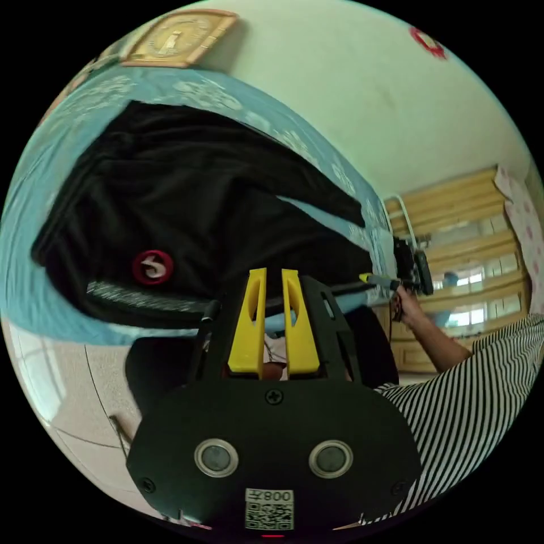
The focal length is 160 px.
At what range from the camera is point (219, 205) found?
0.22 meters

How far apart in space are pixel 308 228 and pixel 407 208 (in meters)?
1.37

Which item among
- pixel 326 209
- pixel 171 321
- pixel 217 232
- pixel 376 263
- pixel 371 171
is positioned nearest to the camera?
pixel 171 321

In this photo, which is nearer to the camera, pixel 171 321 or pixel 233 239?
pixel 171 321

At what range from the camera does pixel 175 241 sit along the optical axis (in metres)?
0.18

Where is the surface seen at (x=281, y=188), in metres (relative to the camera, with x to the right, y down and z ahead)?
(0.016, -0.194, 0.322)

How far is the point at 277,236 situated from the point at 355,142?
925mm

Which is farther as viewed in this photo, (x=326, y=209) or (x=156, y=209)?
(x=326, y=209)

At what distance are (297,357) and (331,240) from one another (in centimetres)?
39.6

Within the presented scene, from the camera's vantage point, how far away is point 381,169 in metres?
0.85

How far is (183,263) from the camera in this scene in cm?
18.1

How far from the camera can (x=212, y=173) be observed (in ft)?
0.71

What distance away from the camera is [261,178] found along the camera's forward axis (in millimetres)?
283

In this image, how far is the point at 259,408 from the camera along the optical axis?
0.04m

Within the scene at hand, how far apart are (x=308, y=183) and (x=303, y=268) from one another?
25.7 centimetres

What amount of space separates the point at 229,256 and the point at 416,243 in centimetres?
144.7

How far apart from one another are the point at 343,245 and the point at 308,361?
455 millimetres

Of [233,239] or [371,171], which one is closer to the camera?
[233,239]

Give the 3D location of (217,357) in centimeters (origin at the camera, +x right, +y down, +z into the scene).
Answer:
(-2.6, 3.6, 6.3)

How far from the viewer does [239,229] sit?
24.1cm

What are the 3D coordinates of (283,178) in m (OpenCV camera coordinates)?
(0.021, -0.230, 0.332)

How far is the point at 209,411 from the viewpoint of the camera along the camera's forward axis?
0.04 meters

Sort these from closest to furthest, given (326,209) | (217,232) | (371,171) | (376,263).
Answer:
1. (217,232)
2. (326,209)
3. (376,263)
4. (371,171)
